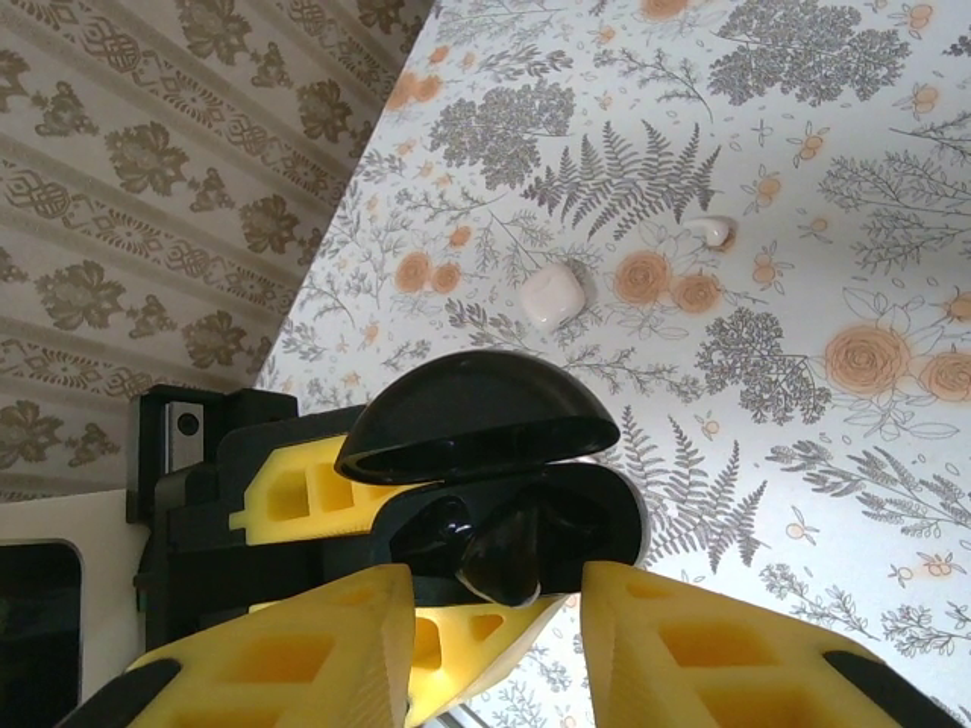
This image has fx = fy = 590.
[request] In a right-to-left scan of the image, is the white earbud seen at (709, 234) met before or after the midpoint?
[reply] Before.
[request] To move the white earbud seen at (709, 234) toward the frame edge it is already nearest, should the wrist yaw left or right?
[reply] Left.
